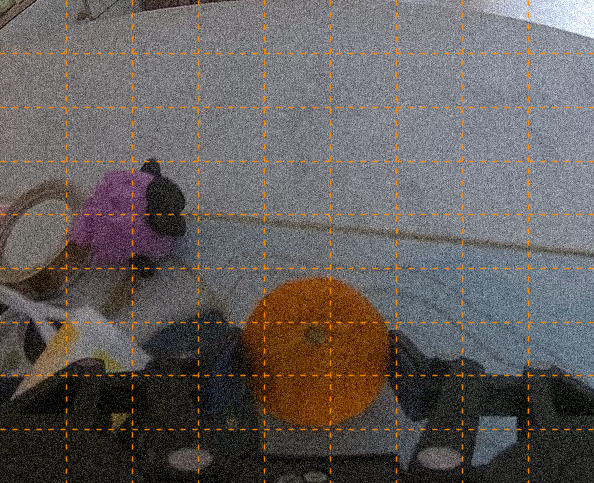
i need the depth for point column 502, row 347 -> Approximately 0.166 m.
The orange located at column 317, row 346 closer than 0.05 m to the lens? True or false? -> False.
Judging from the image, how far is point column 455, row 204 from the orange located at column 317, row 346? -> Approximately 0.136 m.
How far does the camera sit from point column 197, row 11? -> Approximately 0.411 m.
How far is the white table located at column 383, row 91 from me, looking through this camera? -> Approximately 0.279 m.
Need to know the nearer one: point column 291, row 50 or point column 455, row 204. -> Point column 455, row 204.
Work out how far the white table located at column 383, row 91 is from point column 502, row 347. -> Approximately 0.192 m.
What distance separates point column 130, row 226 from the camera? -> Approximately 0.188 m.
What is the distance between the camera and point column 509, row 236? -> Approximately 0.197 m.
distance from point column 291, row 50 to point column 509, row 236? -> Approximately 0.233 m.
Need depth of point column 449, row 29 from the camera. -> Approximately 0.327 m.
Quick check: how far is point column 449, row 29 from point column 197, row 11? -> Approximately 0.270 m.
